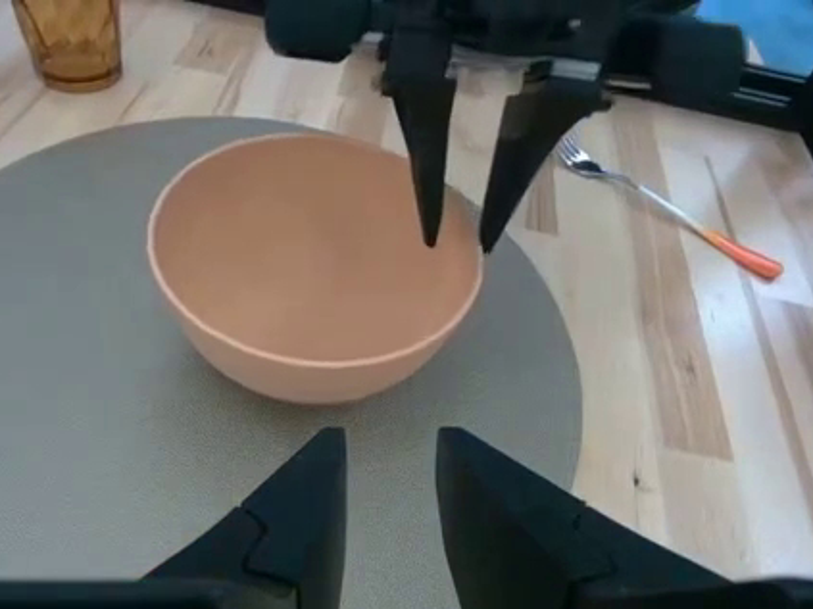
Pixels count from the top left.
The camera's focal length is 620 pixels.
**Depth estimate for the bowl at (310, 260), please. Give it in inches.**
~13.4 inches

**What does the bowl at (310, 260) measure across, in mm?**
~146 millimetres

